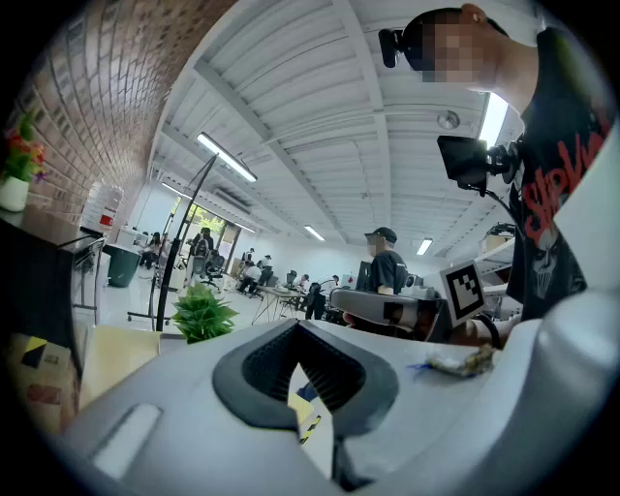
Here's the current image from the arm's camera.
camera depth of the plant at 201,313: 0.32 meters
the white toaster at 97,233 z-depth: Not in frame
